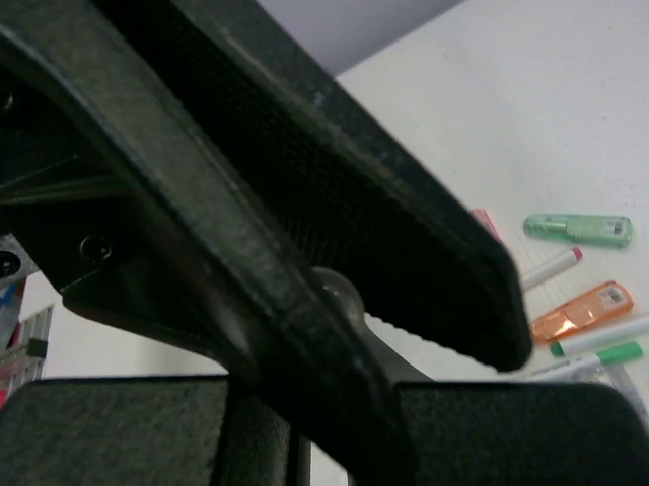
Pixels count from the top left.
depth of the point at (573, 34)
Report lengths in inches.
18 in
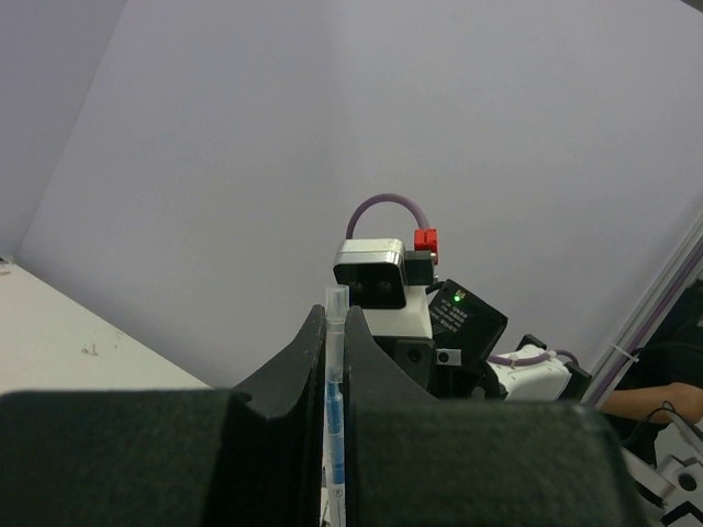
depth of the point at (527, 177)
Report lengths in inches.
28 in
